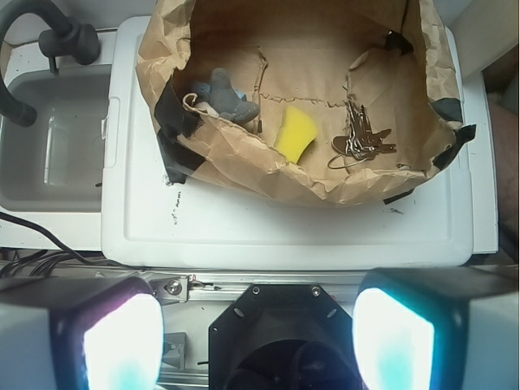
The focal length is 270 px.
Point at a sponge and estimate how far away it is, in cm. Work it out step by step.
Location: (295, 134)
Opposite edges: (281, 126), (308, 145)
Span in pixels = sqrt((308 - 281)^2 + (145 - 126)^2) = 33 px
Physical span ≈ 3.5 cm
Depth = focal length * physical span / span in pixels = 270 * 3.5 / 33 = 28.6 cm
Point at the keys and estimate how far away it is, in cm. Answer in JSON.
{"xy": [361, 138], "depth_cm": 29.1}
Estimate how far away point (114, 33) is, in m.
0.328
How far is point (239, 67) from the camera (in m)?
0.308
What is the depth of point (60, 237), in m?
0.308
